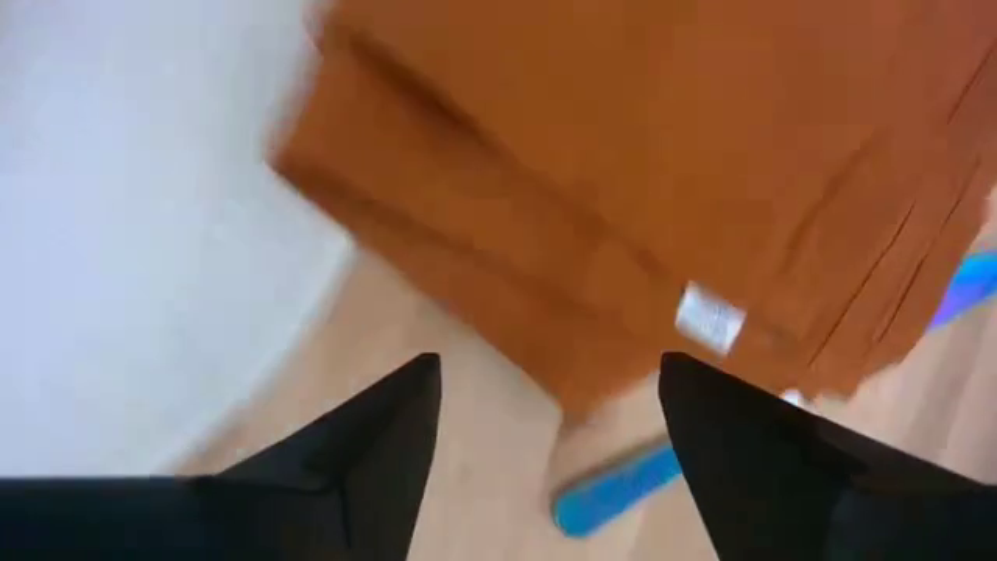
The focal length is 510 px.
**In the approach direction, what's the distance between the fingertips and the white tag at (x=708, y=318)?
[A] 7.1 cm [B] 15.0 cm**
A

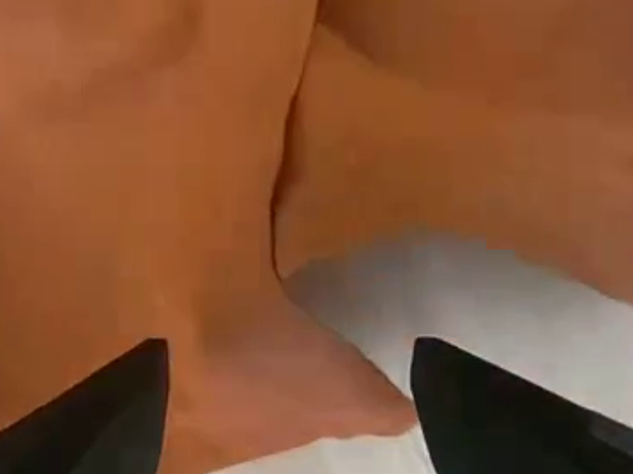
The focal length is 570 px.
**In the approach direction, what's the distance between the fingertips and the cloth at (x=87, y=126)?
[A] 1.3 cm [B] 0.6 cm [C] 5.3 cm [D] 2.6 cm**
C

